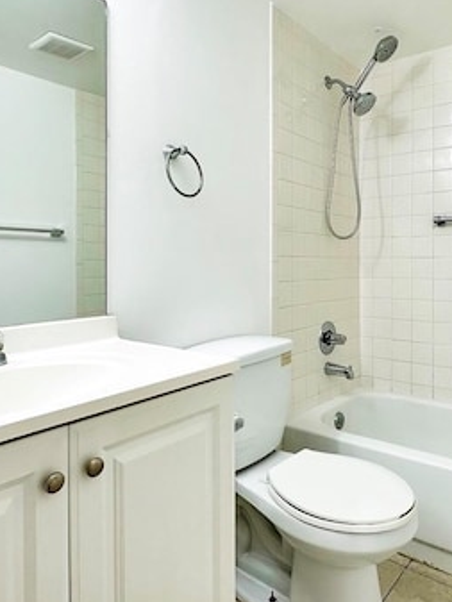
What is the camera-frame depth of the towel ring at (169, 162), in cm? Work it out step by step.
Opposite edges: (184, 145), (184, 198)
True size parallel to the image plane ≈ 17.1 cm
Size in pixels = 198 − 145 = 53 px
Focal length ≈ 460 px
Depth = focal length × true size / size in pixels = 460 × 17.1 / 53 = 148.4 cm
